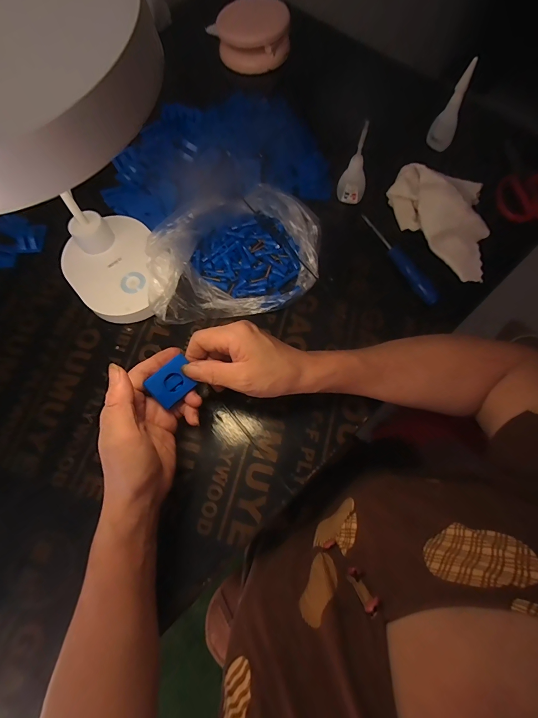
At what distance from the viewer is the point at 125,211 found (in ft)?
1.484

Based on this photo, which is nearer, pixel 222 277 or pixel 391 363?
pixel 391 363

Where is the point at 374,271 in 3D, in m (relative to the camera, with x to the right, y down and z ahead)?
(0.132, -0.110, 0.416)

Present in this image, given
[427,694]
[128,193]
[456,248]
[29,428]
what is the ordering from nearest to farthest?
1. [427,694]
2. [29,428]
3. [456,248]
4. [128,193]

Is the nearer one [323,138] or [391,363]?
[391,363]

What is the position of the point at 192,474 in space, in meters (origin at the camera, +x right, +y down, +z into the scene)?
(-0.080, 0.121, 0.346)

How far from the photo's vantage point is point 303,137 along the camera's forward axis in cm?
48.4

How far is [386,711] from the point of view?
158mm

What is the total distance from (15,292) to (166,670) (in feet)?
3.283

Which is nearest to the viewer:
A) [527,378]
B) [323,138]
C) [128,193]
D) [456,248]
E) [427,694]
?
[427,694]

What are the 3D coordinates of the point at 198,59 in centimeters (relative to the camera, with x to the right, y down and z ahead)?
(-12.1, -51.6, 57.1)

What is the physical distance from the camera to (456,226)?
408mm

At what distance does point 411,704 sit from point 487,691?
35 mm

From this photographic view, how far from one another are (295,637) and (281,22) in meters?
0.795

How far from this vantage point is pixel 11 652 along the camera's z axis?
29.4 cm

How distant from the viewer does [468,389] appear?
31.2 centimetres

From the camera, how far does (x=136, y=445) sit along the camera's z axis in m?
0.250

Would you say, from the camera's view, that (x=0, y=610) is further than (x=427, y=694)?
Yes

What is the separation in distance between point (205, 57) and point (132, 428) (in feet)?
2.138

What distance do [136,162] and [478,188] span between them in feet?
1.562

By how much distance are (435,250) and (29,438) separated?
0.529 metres

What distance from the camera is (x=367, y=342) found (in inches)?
15.29

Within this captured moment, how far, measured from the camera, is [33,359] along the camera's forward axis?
39.7 centimetres
